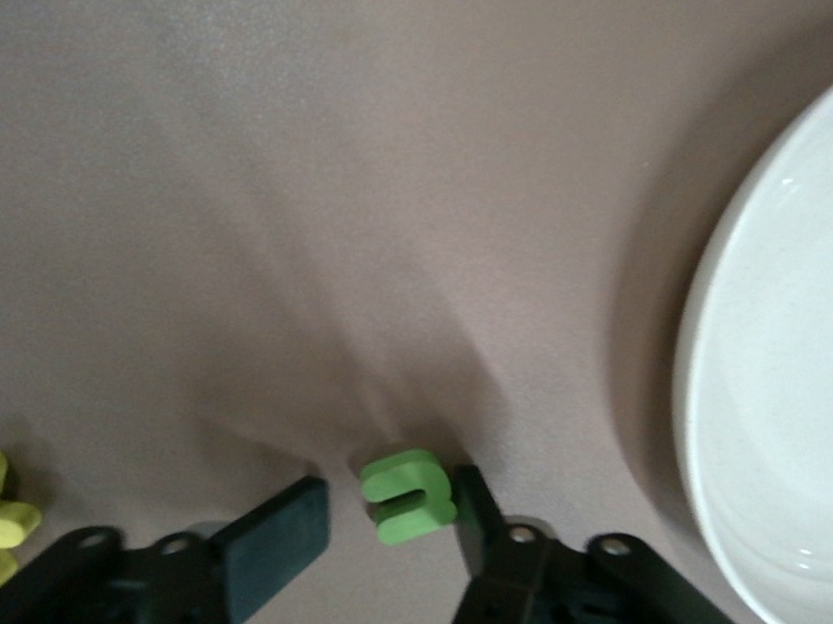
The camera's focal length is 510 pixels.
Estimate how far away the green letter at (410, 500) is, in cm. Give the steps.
Real size ≈ 2.4 cm
Edges: (394, 455), (423, 535)
Apparent size = √((423 - 394)² + (535 - 455)²) = 85 px
Depth = focal length · real size / apparent size = 510 · 2.4 / 85 = 14.4 cm
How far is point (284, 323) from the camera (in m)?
0.13
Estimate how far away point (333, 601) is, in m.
0.15
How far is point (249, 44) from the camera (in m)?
0.12
